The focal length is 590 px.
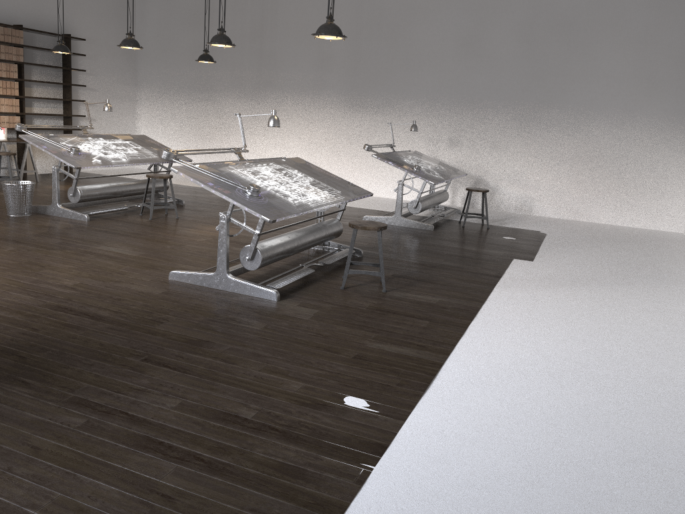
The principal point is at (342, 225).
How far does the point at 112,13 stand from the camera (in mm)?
11614

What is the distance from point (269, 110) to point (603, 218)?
6189 mm

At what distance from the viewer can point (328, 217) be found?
8122 mm

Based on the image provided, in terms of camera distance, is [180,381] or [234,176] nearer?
[180,381]

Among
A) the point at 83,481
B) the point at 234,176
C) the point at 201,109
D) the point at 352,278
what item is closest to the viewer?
the point at 83,481

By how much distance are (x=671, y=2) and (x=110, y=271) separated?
27.5 ft

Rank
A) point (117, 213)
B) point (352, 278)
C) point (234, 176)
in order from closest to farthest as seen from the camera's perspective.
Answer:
point (234, 176) < point (352, 278) < point (117, 213)

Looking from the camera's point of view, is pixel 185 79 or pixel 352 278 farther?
pixel 185 79

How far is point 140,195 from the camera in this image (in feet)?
26.6

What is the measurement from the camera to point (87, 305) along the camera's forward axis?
396cm

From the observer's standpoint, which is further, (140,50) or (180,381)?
(140,50)

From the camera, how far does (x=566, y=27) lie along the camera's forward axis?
9.09 metres

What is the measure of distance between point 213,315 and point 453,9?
298 inches

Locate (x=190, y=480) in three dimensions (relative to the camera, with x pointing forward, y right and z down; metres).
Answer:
(2.18, -0.56, 0.94)

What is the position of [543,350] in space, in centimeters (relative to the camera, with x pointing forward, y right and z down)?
(373, 126, 78)

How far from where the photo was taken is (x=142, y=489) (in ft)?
6.92

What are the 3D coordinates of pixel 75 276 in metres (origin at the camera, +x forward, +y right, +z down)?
(4.61, -2.08, 0.39)

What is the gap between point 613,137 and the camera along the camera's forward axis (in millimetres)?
9048

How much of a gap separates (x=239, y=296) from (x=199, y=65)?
8.49 metres

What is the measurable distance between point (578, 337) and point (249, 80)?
884 centimetres

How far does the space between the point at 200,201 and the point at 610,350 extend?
629cm

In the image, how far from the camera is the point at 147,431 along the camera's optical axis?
8.16 feet

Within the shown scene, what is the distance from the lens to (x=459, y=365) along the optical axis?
11.1ft
